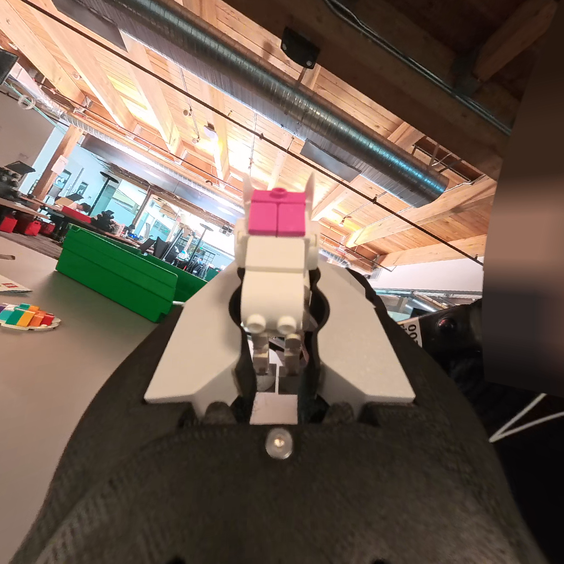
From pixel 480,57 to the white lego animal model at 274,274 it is 288cm.
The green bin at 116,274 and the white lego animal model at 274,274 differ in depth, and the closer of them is the white lego animal model.
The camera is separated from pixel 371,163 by 243cm.
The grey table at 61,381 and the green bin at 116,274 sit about 32cm from each other.
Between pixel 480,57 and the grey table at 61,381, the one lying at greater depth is pixel 480,57.
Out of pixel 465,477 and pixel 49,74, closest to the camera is pixel 465,477.
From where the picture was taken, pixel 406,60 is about 188cm away.
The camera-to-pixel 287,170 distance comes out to 489cm.
